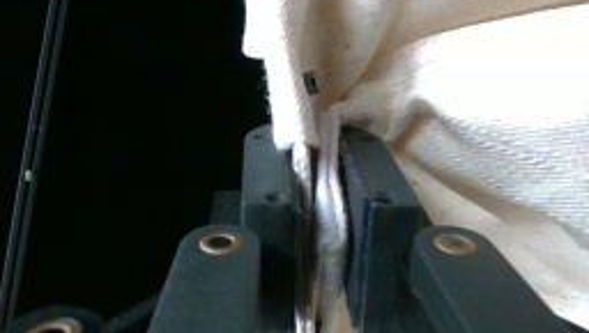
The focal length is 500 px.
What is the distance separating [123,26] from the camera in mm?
1093

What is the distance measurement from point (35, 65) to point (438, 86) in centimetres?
112.1

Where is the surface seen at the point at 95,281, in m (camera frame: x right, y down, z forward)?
(-0.489, 0.282, 1.220)

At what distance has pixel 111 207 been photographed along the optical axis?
118.7cm

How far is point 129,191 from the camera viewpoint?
119.7 centimetres

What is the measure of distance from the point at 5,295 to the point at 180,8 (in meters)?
0.77

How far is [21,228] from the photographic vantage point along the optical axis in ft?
3.59

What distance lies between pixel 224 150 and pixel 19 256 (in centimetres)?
53.1

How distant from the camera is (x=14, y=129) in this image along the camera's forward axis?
1.05m

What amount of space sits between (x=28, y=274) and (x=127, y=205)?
269 mm

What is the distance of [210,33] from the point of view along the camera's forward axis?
118.5cm

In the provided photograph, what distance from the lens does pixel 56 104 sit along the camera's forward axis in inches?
42.20

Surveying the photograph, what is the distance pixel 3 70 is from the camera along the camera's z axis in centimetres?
101.4

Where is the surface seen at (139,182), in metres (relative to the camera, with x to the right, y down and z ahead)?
(-0.378, 0.039, 1.201)

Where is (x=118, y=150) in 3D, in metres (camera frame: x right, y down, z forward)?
(-0.416, -0.038, 1.158)

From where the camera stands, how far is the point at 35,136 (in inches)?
41.94
